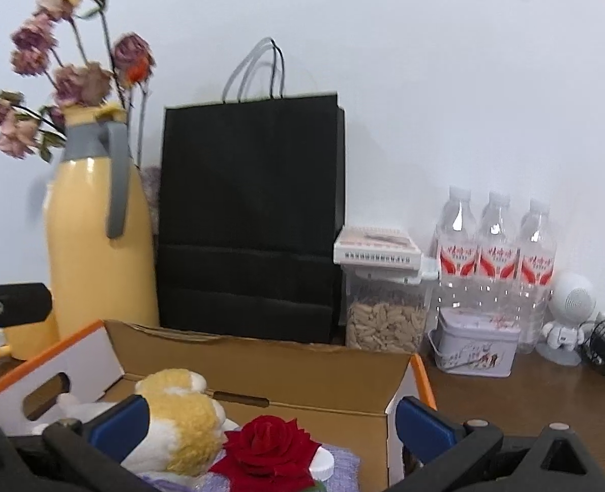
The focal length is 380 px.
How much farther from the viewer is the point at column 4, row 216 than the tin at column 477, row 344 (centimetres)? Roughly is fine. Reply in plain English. The additional distance from the camera to the point at column 4, row 216, beyond the tin at column 477, row 344, is 31 cm.
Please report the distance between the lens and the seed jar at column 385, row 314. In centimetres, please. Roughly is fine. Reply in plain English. The seed jar at column 385, row 314 is at a depth of 44 cm.
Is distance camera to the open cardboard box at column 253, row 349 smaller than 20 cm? no
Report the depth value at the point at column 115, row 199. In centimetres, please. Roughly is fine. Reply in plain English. From where the picture was taken, the point at column 115, row 199 is about 35 cm away.
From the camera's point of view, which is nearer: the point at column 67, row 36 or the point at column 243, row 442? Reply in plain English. Looking at the point at column 67, row 36 and the point at column 243, row 442, the camera sits closer to the point at column 243, row 442.
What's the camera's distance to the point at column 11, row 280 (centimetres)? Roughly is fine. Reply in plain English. The range from the camera to the point at column 11, row 280 is 76 cm.
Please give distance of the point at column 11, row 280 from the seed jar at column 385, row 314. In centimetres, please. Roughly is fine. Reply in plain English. The Euclidean distance from the point at column 11, row 280 to the seed jar at column 385, row 314 measures 90 cm.
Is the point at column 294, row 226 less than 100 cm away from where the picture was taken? yes
